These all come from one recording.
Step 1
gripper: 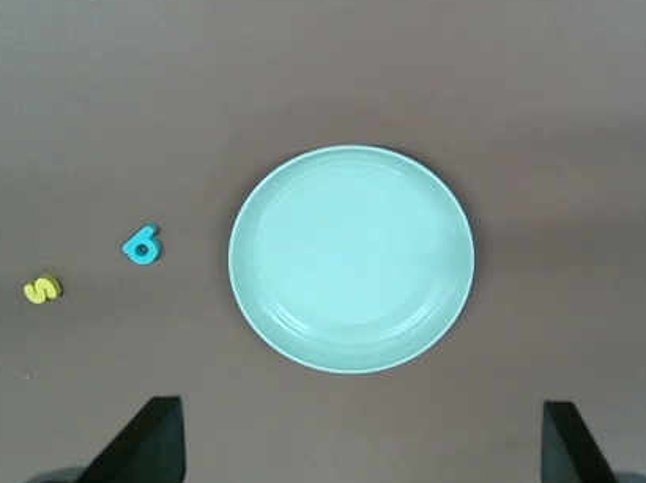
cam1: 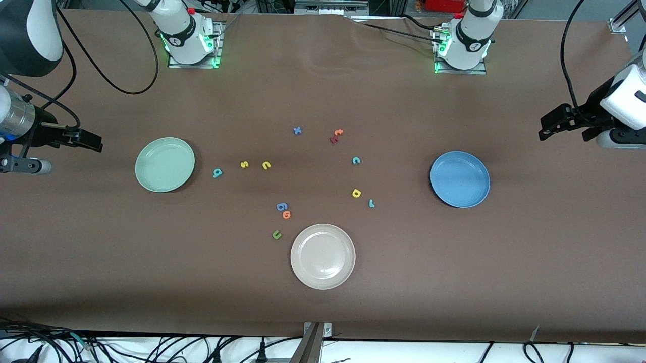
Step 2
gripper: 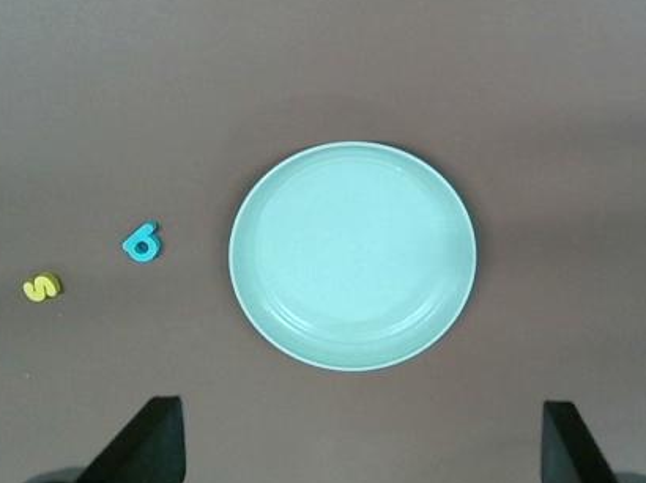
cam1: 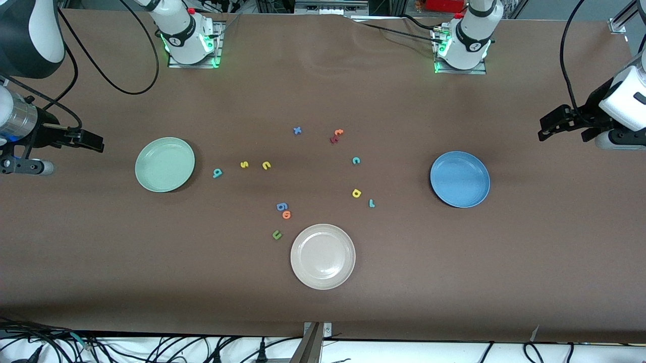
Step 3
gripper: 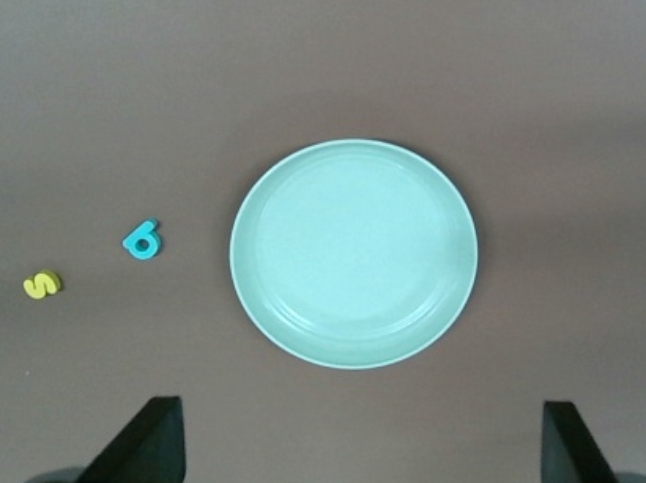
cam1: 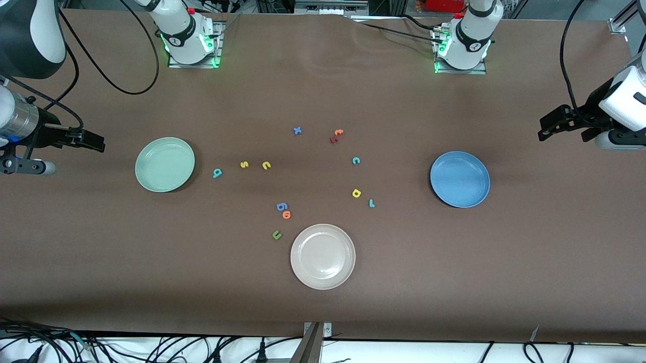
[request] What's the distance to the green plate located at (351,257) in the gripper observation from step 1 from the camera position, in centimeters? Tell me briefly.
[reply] Estimated at 51 centimeters.
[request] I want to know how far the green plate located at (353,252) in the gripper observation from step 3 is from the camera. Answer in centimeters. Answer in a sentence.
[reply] It's about 51 centimeters away.
